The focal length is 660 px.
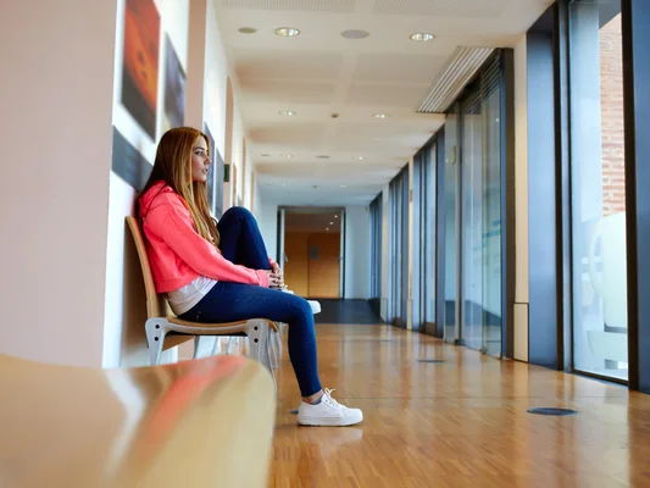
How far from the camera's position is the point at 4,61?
84.8 inches

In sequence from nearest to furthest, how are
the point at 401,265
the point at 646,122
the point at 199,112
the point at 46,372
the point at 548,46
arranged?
the point at 46,372 < the point at 646,122 < the point at 199,112 < the point at 548,46 < the point at 401,265

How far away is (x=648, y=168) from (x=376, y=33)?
118 inches

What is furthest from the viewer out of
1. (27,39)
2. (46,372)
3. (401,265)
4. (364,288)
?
(364,288)

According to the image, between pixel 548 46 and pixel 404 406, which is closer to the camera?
pixel 404 406

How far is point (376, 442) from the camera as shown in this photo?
2325mm

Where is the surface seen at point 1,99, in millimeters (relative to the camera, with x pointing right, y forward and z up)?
(-1053, 2148, 471)

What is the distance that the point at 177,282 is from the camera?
267 cm

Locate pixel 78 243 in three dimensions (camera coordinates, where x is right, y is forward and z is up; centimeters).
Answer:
(-84, 226, 0)

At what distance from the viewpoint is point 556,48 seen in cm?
533

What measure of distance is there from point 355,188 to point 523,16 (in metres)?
9.63

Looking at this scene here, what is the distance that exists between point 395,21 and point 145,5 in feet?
10.8

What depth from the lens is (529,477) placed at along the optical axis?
1862mm

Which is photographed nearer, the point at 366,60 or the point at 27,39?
the point at 27,39

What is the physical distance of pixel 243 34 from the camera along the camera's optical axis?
614cm

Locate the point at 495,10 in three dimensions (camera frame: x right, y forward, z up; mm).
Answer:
(1397, 5450, 1911)

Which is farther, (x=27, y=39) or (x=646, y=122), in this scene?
(x=646, y=122)

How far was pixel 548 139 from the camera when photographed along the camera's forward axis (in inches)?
222

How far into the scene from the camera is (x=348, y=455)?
83.4 inches

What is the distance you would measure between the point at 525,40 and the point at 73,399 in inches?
245

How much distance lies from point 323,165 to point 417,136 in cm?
276

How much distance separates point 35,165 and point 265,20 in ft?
13.1

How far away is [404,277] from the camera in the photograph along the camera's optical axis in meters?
12.6
